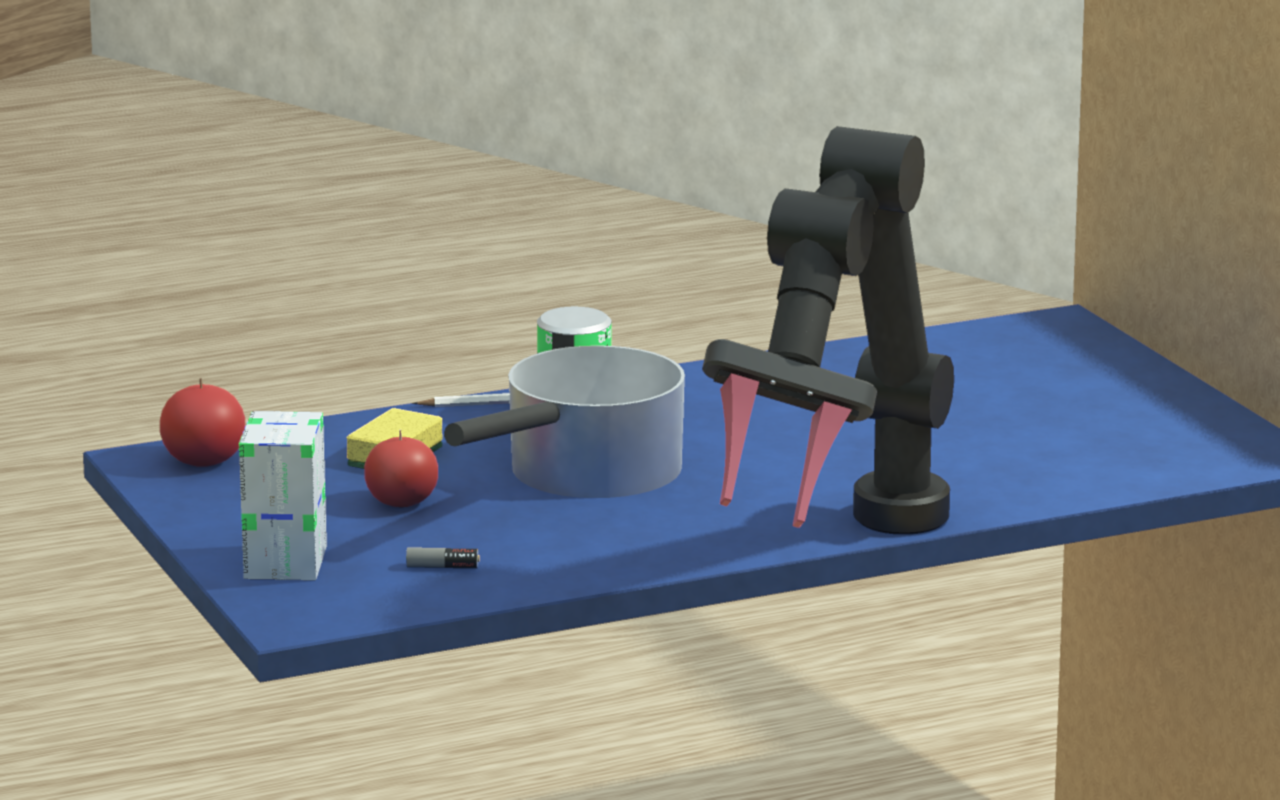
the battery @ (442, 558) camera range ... 391 cm.
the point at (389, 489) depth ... 403 cm.
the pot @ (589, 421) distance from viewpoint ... 405 cm.
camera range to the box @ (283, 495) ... 386 cm.
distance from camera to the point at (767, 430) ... 425 cm.
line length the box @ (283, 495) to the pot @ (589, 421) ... 34 cm.
